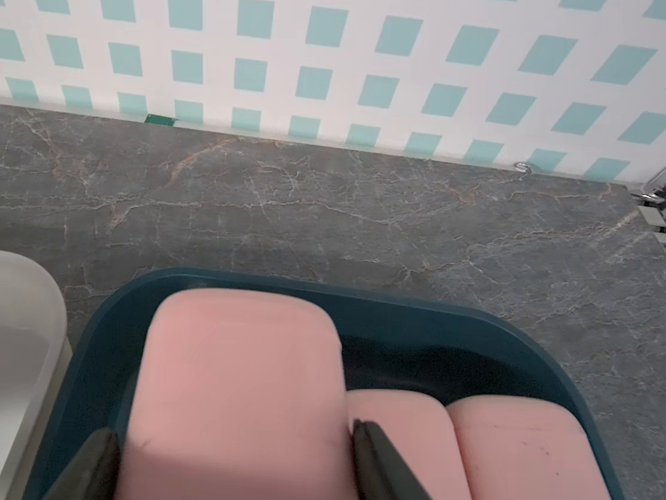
Input: Depth to the point at 656,441, please. Give it in centimeters.
Output: The point at 656,441 appears at a camera distance of 31.0 centimetres.
Input: What is the distance between the camera and the point at 330,371, in centimeters?
Output: In this image, the depth of the point at 330,371 is roughly 9.2 centimetres.
Input: How far off is the point at 585,235 from whoever took this picture, in centimeters?
Output: In camera coordinates, the point at 585,235 has a depth of 40.6 centimetres.
Input: camera to the point at 514,248 longer than camera to the point at 238,355? (yes/no)
Output: Yes
